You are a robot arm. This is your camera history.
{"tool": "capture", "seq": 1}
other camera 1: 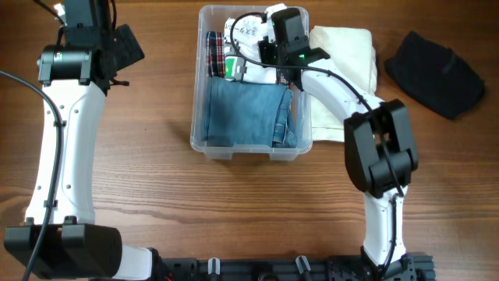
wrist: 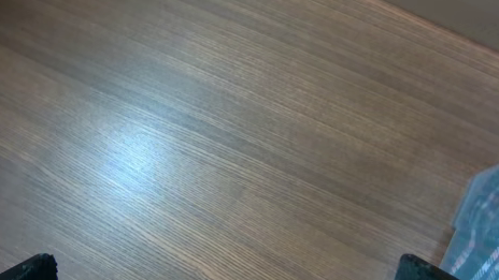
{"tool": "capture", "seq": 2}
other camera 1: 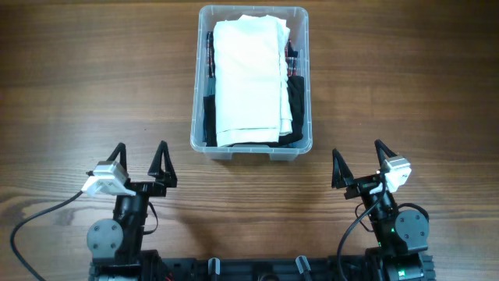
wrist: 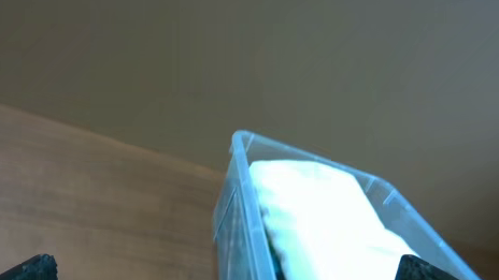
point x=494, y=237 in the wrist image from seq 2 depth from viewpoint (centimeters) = 86.2
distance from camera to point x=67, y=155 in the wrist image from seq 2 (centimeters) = 51.5
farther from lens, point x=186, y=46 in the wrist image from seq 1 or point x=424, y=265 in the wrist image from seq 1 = point x=186, y=46 in the wrist image from seq 1
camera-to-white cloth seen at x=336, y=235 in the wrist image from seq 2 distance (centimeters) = 35.8
